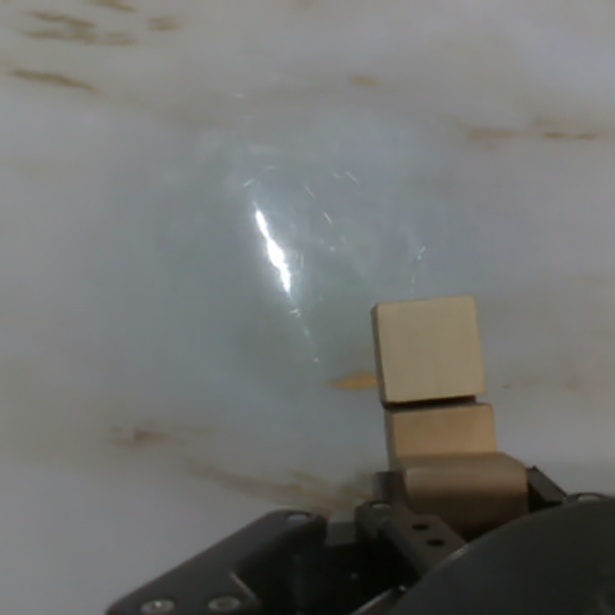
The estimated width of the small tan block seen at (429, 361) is 0.031 meters.
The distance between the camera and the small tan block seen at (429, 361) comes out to 0.227 meters.
